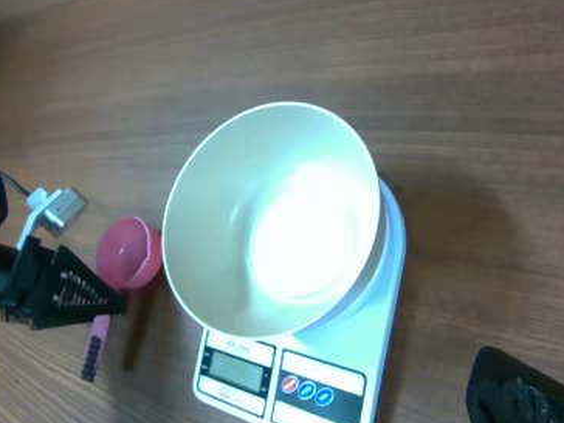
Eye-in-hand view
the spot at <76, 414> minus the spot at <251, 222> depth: 3.0 in.
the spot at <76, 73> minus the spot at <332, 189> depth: 12.2 in.
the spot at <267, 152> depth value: 15.6 in.
